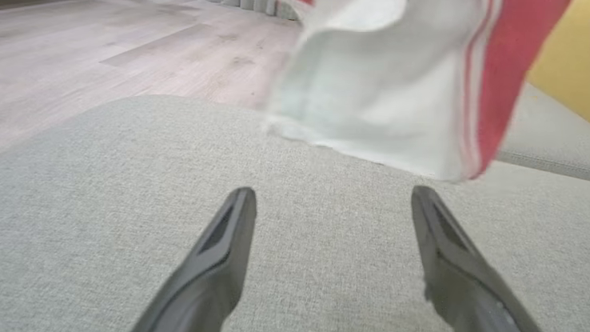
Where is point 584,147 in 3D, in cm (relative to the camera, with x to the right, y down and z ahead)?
(52.6, -3.4, 65.8)

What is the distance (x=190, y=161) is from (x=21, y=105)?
3.628 feet

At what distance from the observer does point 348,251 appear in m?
0.256

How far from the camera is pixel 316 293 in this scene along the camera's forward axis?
22.3cm

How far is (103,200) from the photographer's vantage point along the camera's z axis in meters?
0.276

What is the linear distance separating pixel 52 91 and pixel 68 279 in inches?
50.72

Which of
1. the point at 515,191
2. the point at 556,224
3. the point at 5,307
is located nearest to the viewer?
the point at 5,307

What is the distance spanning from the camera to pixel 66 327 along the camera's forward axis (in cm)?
19.0

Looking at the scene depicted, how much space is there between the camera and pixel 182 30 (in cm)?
234.3

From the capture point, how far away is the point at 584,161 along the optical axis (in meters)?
0.631

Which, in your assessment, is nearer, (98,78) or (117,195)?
(117,195)

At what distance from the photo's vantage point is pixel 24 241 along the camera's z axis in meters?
0.236

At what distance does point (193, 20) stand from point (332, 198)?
263.2 cm

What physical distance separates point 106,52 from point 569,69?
174.4 cm

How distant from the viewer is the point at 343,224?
28.2 cm

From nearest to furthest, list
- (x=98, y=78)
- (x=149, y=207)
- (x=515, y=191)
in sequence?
(x=149, y=207) → (x=515, y=191) → (x=98, y=78)

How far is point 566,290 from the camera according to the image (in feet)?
0.822

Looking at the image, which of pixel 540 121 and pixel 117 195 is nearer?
pixel 117 195

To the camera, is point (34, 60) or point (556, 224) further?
point (34, 60)

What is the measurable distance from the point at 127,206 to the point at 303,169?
5.68 inches

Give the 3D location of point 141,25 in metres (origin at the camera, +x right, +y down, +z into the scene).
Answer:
(-0.847, -0.782, 2.251)

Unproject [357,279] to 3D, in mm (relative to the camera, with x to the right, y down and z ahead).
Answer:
(39, 69, 235)

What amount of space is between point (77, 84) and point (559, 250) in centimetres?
148.4
